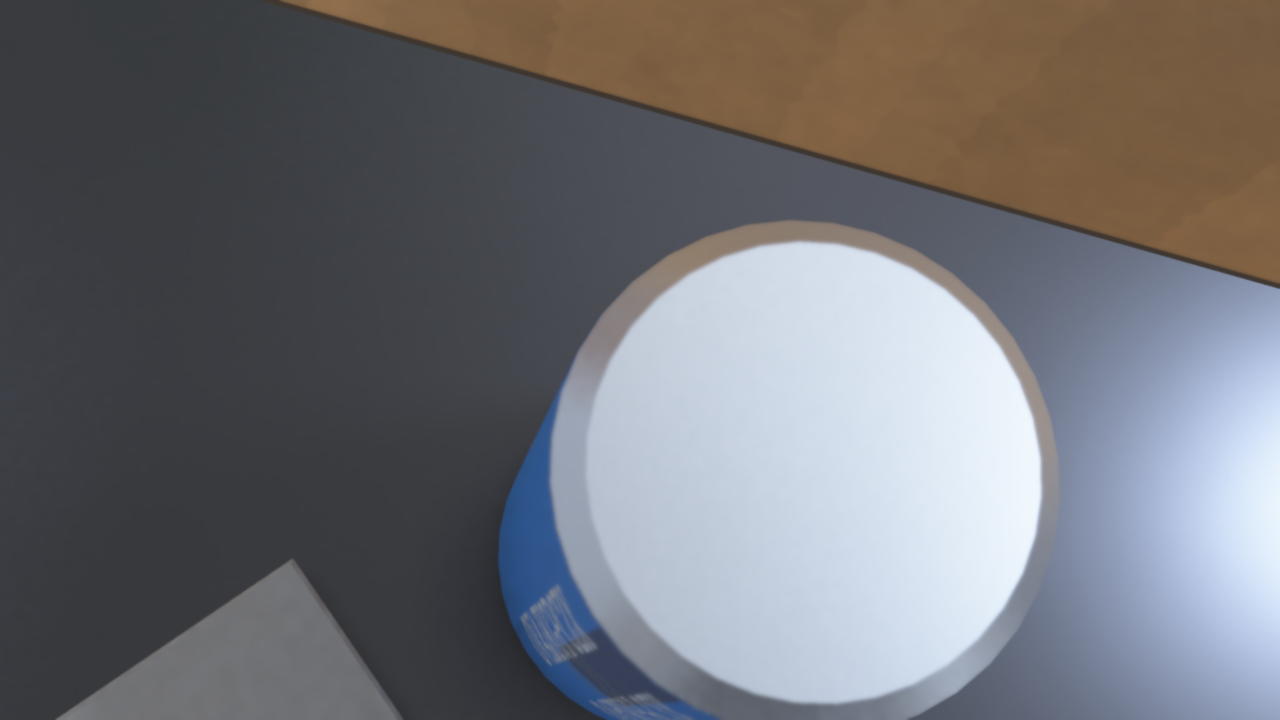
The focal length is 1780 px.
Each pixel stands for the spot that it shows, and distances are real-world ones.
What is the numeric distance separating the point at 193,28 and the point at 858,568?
0.195m

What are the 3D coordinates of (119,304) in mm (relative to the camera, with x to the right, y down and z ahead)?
(-98, -10, 335)

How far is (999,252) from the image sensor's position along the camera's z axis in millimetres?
361

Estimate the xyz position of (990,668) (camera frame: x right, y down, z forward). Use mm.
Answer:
(68, 60, 344)

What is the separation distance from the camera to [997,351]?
0.228 meters

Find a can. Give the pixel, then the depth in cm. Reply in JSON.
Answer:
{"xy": [783, 488], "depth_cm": 22.0}

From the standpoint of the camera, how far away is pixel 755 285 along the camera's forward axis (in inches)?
8.86

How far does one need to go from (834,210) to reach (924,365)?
13.6 cm

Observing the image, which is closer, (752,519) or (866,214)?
(752,519)

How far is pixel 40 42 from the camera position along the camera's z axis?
344 mm

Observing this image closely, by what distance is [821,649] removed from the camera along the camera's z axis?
0.217m

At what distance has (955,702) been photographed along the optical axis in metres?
0.342

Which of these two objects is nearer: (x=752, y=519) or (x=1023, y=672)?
(x=752, y=519)

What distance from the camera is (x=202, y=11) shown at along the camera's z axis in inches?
13.74

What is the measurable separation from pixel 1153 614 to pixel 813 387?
6.18 inches

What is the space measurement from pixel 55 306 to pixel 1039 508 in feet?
0.644

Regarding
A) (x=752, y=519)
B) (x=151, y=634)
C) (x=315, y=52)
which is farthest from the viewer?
(x=315, y=52)

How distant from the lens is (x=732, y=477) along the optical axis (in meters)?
0.220
